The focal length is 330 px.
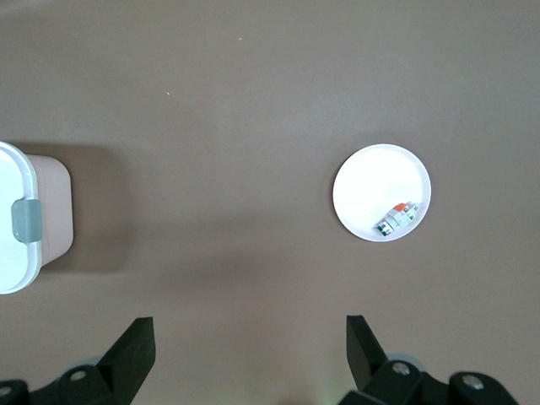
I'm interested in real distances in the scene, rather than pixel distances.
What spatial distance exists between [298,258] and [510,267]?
424 millimetres

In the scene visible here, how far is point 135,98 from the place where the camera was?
0.615 metres

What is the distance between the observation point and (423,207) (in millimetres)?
616

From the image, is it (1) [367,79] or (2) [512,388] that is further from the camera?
(2) [512,388]

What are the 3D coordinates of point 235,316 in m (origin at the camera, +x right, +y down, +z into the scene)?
(-0.074, 0.231, 0.667)

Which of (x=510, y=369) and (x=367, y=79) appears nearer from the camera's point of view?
(x=367, y=79)

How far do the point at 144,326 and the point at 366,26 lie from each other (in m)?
0.631

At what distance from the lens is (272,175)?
630 millimetres

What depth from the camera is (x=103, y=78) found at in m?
0.612

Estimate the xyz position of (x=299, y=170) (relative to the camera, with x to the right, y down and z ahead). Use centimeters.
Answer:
(5.2, -6.3, 62.8)

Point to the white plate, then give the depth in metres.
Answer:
[363,181], 0.624 metres

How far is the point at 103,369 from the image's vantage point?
113 millimetres

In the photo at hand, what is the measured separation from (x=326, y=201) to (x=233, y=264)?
0.730ft

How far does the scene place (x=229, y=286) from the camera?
25.96 inches

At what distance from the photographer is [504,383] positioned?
2.218ft

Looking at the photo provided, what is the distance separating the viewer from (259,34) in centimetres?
59.7

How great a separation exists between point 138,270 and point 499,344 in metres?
0.755

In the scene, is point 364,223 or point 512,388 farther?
point 512,388
